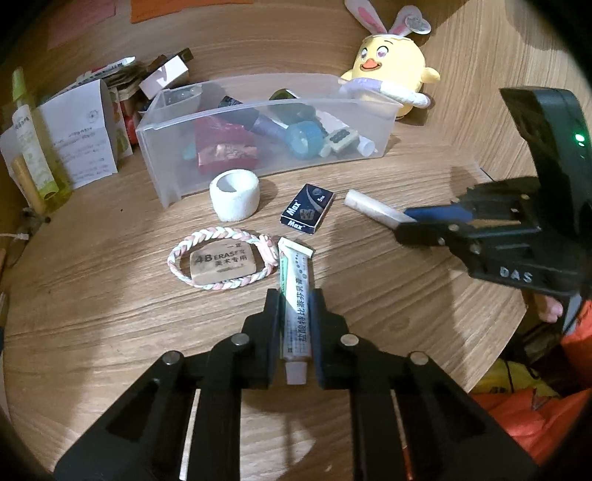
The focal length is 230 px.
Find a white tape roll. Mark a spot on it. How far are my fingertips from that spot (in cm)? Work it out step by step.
Where the fingertips would meet: at (295, 299), depth ~ 13.1 cm
White tape roll: at (234, 194), depth ~ 15.7 cm
Ahead = object depth - fingertip depth = 15.7 - 13.1 = 2.6 cm
Right of the fingertips ~ -4.4 cm
Down from the fingertips ~ -6.7 cm
Distance = sqrt(ahead**2 + right**2 + down**2) = sqrt(2.6**2 + (-4.4)**2 + (-6.7)**2) = 8.4 cm
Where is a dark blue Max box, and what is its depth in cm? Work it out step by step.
Pixel: (307, 209)
Opposite edges: (292, 200), (325, 217)
Size in pixels = sqrt((325 - 292)**2 + (217 - 200)**2) = 37 px
True size ~ 3.0 cm
Depth = focal length * true size / size in pixels = 230 * 3.0 / 37 = 18.6 cm
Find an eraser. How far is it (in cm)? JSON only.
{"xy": [220, 263], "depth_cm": 13.0}
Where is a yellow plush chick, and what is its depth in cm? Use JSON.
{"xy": [389, 63], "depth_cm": 27.4}
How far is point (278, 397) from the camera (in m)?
0.10
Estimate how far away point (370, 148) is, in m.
0.24
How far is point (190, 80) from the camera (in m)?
0.30
